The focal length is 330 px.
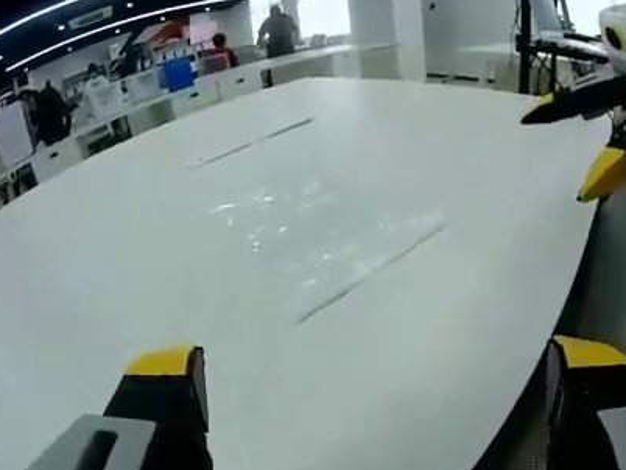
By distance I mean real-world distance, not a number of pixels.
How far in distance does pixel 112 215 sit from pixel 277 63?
2.615 metres

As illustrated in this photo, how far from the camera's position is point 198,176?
1.775 feet

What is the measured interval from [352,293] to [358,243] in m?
0.066

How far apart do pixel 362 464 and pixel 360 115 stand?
2.159ft

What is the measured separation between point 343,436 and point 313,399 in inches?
1.26

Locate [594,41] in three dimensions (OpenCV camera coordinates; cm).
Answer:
(131.7, -90.9, 92.8)

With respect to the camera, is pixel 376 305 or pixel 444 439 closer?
pixel 444 439

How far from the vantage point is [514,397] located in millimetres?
151

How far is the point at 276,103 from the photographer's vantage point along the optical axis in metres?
0.957

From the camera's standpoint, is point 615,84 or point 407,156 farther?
point 407,156

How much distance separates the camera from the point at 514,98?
64.7 cm

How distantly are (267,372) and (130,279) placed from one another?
0.211 metres

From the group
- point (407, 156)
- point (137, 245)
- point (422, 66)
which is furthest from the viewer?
point (422, 66)

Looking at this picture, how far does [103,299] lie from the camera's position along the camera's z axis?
0.304 m

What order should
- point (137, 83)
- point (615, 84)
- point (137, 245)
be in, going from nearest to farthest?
point (615, 84), point (137, 245), point (137, 83)

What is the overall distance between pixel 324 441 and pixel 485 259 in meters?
0.194

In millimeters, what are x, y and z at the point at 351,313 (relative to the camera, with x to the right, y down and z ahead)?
(27, 59, 241)

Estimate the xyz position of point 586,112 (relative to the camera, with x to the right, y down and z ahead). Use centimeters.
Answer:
(27.5, -11.9, 23.2)

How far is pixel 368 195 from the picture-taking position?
381 mm

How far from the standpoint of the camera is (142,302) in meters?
0.292

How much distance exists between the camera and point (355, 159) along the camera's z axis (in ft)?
1.566

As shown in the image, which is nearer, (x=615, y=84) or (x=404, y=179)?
(x=615, y=84)

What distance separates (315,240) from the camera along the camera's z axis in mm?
328
